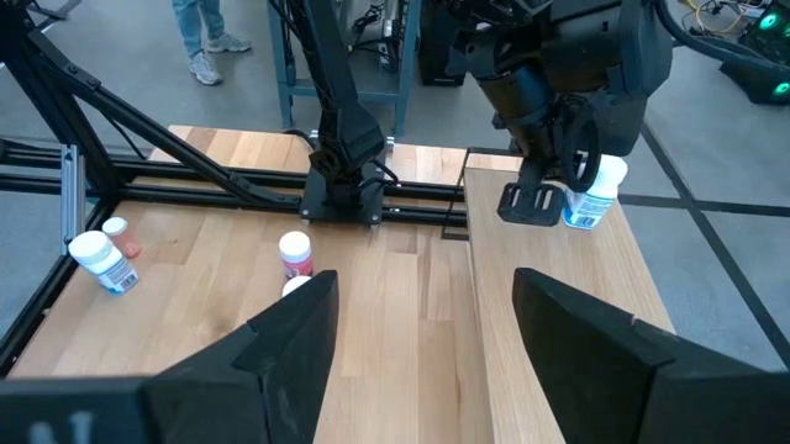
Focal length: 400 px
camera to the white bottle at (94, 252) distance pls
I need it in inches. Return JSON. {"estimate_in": 18.4}
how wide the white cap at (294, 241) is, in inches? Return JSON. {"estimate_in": 1.5}
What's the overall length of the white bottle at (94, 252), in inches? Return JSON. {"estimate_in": 3.5}
